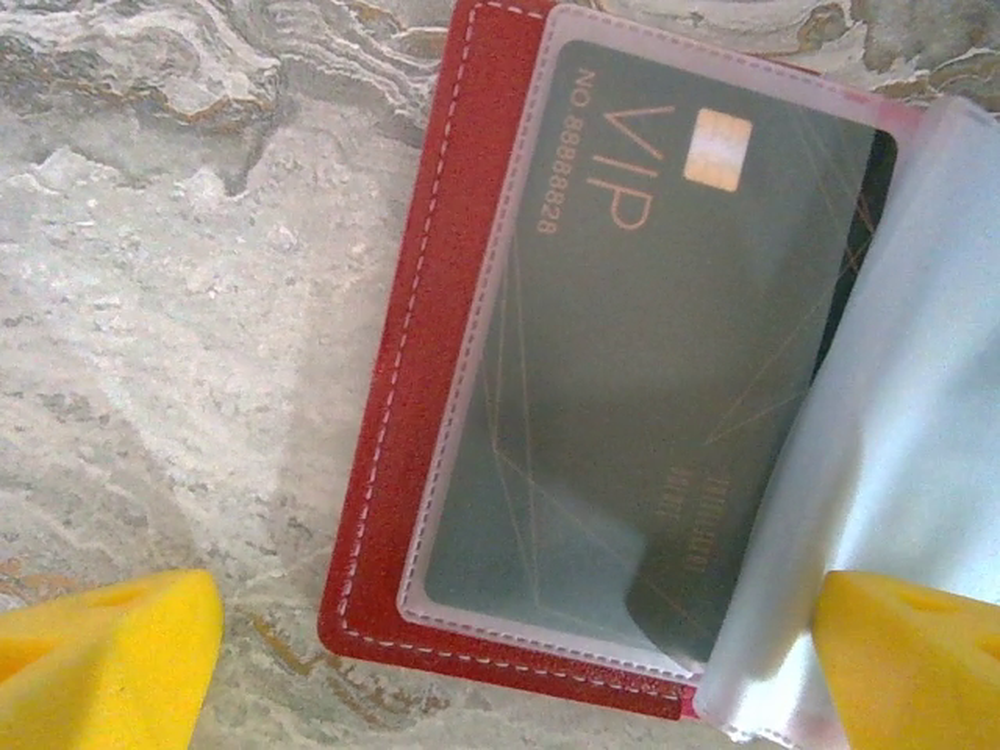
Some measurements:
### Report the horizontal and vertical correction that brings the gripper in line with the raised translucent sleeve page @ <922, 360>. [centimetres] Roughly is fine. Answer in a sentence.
In the wrist camera view, aligning the jaws with the raised translucent sleeve page @ <922, 360> takes a move of 6 centimeters right and 3 centimeters up.

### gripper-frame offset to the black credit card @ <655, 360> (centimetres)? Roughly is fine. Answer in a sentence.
Move the gripper 2 centimeters right, 3 centimeters up and 2 centimeters forward.

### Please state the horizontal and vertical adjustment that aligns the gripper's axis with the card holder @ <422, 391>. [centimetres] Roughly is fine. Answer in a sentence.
Lining up the fingers on the card holder @ <422, 391> means moving them 1 centimeter left and 3 centimeters up.

